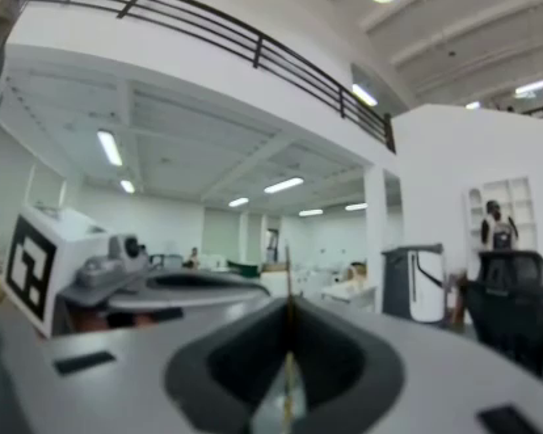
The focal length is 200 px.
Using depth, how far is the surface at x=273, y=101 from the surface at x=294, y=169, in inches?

77.8 inches

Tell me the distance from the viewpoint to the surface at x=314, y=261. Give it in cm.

680.9 centimetres

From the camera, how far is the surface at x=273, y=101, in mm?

1791 millimetres

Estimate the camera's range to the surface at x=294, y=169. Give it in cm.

370.1 centimetres

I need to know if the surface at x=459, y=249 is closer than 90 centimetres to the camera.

No

